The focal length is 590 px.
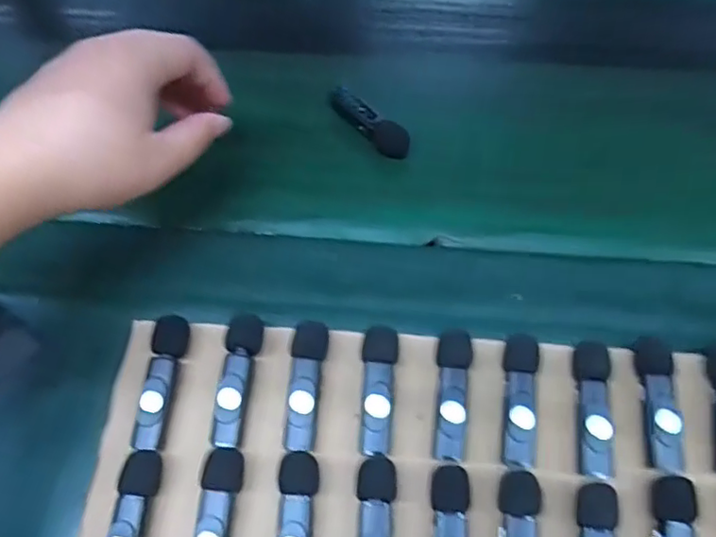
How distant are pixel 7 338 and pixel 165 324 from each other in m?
0.07

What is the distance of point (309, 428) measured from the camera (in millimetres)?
290

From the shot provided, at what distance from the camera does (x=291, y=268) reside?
1.136 ft

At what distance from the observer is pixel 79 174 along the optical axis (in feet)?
0.84

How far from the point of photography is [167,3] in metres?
0.80

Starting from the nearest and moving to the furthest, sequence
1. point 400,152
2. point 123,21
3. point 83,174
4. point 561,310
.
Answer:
point 83,174 → point 561,310 → point 400,152 → point 123,21

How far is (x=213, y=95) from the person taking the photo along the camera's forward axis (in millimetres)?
325

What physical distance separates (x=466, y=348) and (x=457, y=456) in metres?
0.05

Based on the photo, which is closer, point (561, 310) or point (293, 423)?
point (293, 423)

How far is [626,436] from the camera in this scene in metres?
0.29

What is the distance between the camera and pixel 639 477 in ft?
0.93

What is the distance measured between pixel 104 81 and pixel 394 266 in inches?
7.06

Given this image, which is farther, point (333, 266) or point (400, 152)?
point (400, 152)

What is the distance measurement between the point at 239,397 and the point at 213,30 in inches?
27.17

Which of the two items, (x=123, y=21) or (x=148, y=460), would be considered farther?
(x=123, y=21)

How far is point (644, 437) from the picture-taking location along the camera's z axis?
0.29 m

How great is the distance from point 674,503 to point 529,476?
0.07m

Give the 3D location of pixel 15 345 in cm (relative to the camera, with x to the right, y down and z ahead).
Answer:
(-15.9, 3.6, 27.6)

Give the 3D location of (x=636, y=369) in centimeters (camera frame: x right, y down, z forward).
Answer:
(14.1, 5.1, 30.1)

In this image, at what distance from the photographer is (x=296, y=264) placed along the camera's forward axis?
34.8cm

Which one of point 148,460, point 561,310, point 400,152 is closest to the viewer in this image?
point 148,460

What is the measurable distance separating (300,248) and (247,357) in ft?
0.27

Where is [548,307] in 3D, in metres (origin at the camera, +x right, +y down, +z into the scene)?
(0.106, 0.022, 0.331)
